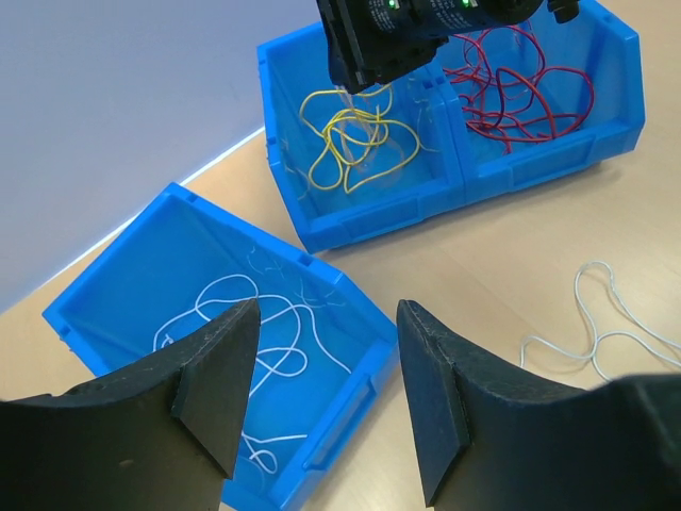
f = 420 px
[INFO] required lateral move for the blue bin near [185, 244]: Left.
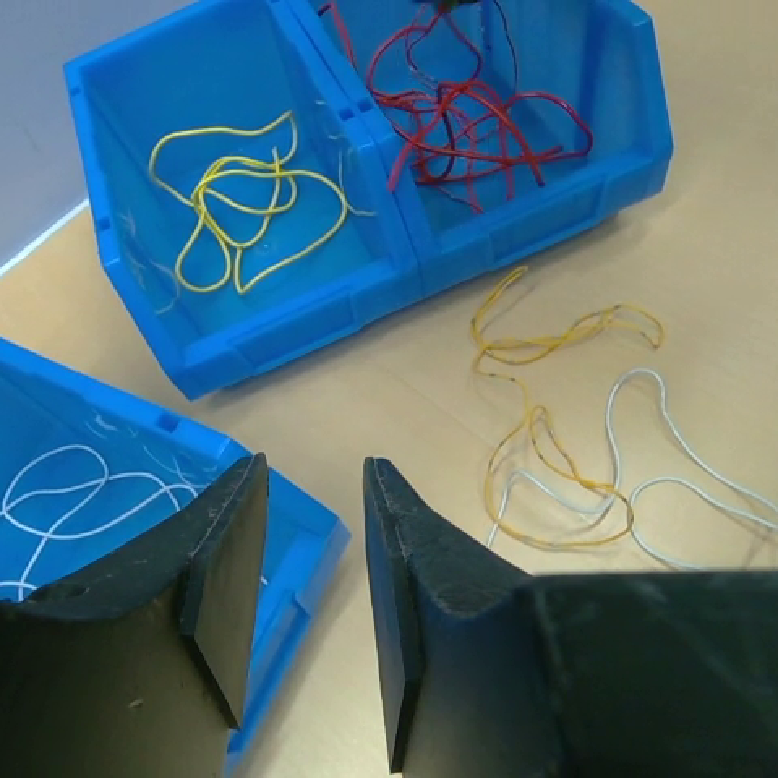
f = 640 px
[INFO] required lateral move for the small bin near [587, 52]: Right.
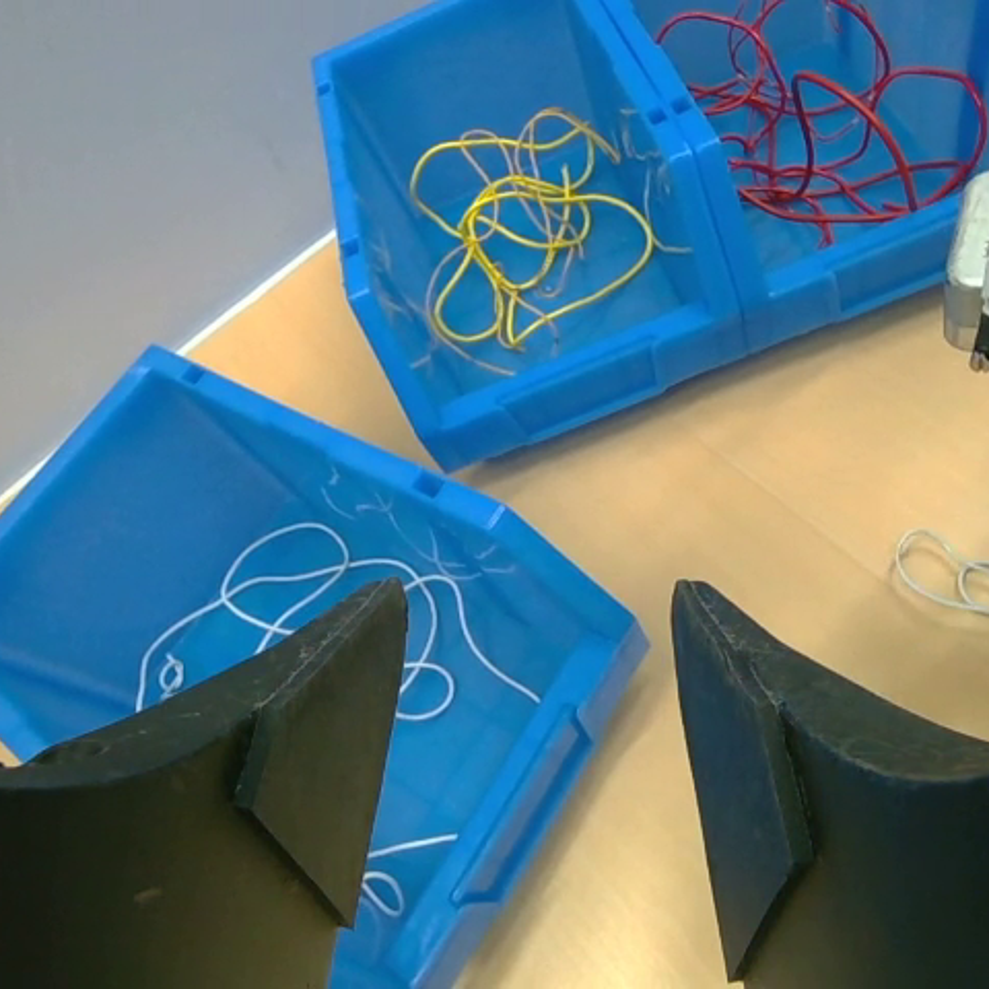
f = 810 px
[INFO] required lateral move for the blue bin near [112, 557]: Left.
